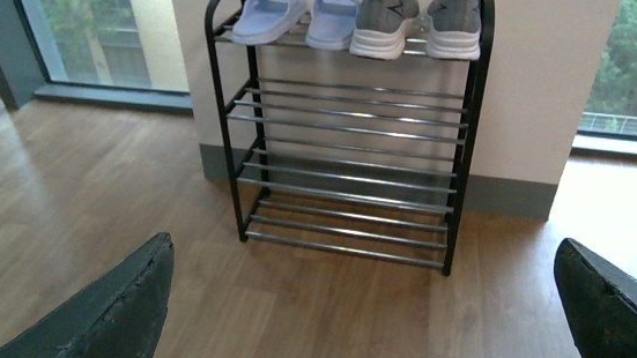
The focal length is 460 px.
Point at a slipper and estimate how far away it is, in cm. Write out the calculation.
Pixel: (272, 10)
Edge pixels: (244, 7), (289, 28)
Span in pixels = sqrt((289 - 244)^2 + (28 - 7)^2) = 50 px
Actual span: about 9.6 cm
Depth = focal length * actual span / span in pixels = 460 * 9.6 / 50 = 88.3 cm
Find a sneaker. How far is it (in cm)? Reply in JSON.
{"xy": [390, 8], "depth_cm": 74.8}
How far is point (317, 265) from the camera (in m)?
1.06
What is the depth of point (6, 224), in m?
1.23
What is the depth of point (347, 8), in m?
0.82
